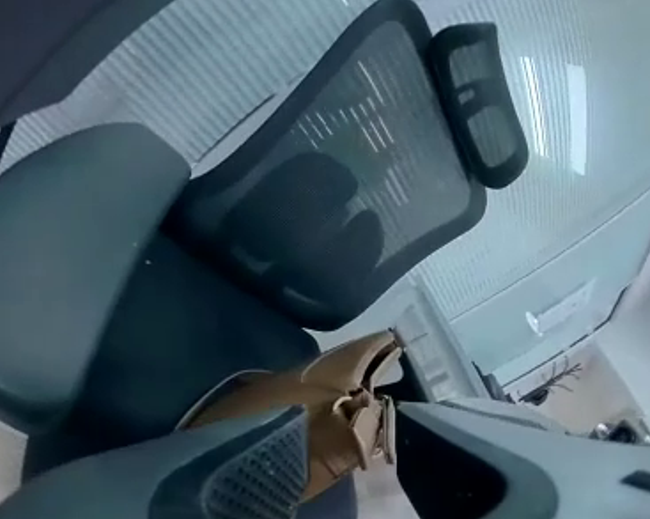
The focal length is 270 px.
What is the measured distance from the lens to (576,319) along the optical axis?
1.529 m

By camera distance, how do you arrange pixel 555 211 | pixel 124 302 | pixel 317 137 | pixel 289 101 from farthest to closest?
1. pixel 555 211
2. pixel 317 137
3. pixel 289 101
4. pixel 124 302

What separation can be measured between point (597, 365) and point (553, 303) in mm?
2052

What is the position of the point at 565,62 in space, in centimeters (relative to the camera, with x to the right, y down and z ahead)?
(62.8, -55.1, 46.2)

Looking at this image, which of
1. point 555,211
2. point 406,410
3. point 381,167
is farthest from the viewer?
point 555,211

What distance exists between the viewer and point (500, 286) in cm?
102.6

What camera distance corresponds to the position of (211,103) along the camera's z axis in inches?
19.72

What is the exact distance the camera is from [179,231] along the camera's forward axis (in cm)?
42.0

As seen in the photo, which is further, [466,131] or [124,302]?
[466,131]

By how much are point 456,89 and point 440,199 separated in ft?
0.767

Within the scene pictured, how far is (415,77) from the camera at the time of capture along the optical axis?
1.354 feet

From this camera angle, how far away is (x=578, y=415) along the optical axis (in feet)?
6.454

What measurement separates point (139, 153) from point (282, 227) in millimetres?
291

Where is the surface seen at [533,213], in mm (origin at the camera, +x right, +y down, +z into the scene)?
(741, -176, 786)

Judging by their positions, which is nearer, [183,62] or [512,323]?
[183,62]

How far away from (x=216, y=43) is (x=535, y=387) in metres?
3.590

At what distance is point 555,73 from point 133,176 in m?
0.920

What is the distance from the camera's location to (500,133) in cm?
48.9

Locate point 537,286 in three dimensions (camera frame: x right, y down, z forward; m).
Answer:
(1.052, 0.122, 1.085)

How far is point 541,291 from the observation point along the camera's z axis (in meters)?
1.127

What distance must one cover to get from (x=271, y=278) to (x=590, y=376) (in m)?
3.636

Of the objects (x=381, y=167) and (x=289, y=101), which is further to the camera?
(x=381, y=167)

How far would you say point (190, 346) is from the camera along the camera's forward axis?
1.058 feet
